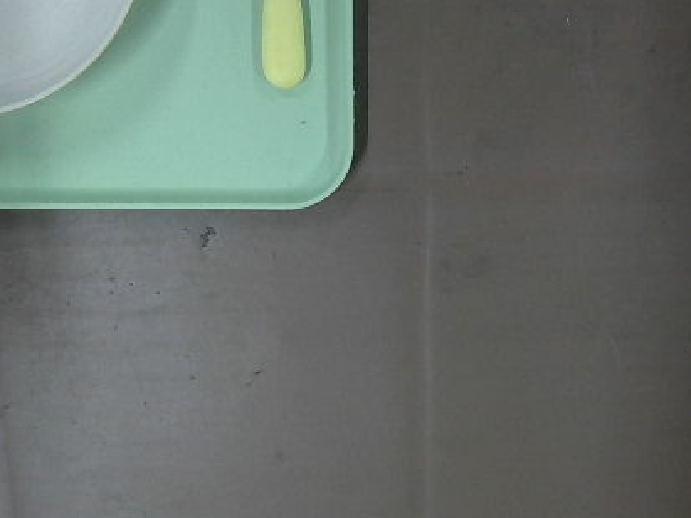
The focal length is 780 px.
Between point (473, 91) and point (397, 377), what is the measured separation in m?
0.17

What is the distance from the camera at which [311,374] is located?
1.473 feet

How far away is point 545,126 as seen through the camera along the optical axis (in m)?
0.41

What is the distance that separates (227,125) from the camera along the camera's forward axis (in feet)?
1.38

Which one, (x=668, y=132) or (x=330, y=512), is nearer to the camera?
(x=668, y=132)

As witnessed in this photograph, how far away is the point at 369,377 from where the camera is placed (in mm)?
448

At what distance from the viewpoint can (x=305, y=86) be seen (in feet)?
1.36

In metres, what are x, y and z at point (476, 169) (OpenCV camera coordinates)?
(0.071, -0.049, 0.421)

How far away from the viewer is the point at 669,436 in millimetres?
450

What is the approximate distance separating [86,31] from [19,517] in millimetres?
285

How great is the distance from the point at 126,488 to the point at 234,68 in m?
0.25

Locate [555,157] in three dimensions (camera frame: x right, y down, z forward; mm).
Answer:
(114, -55, 418)

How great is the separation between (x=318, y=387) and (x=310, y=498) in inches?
2.78

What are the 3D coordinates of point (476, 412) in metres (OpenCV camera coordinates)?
(0.076, 0.090, 0.451)

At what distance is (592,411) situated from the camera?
17.64 inches

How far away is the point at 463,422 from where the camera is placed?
0.45 meters

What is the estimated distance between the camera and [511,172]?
1.380 ft

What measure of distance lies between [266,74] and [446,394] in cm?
20.4

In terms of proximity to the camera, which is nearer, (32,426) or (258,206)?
(258,206)

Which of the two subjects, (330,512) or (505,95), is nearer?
(505,95)

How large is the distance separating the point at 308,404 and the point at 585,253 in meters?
0.18
